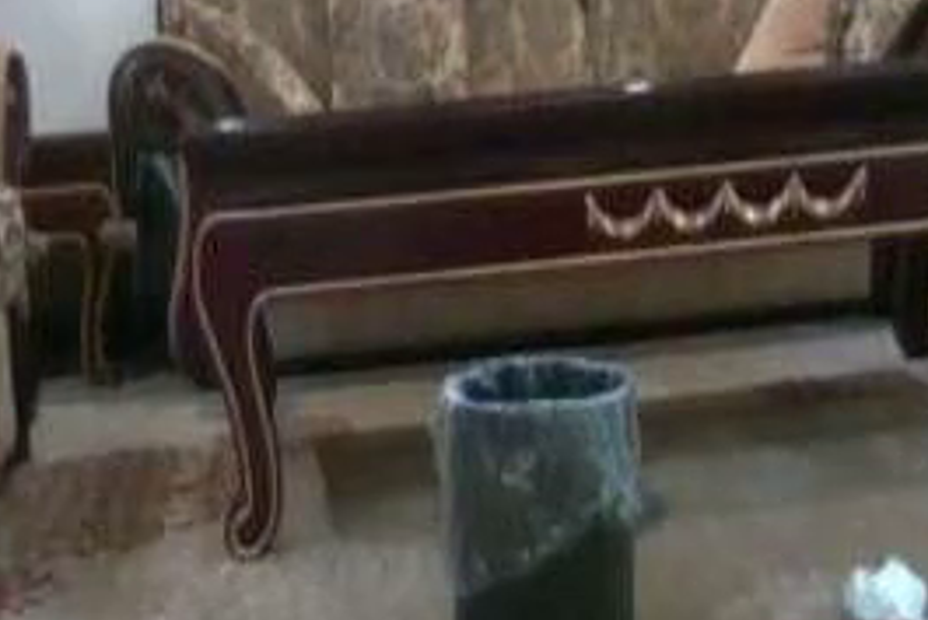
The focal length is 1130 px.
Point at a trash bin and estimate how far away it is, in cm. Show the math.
Location: (534, 429)
Edge pixels: (446, 535), (631, 528)
Span in pixels = sqrt((631 - 446)^2 + (535 - 528)^2) = 185 px
True span ≈ 20.5 cm
Distance from the camera = focal length * true span / span in pixels = 1130 * 20.5 / 185 = 125.2 cm
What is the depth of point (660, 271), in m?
2.87
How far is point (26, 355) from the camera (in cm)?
237.0
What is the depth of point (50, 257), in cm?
289.3
